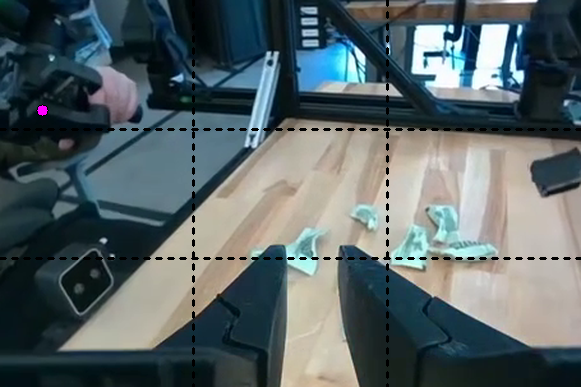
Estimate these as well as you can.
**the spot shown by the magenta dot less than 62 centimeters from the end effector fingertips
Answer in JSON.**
{"answer": true}

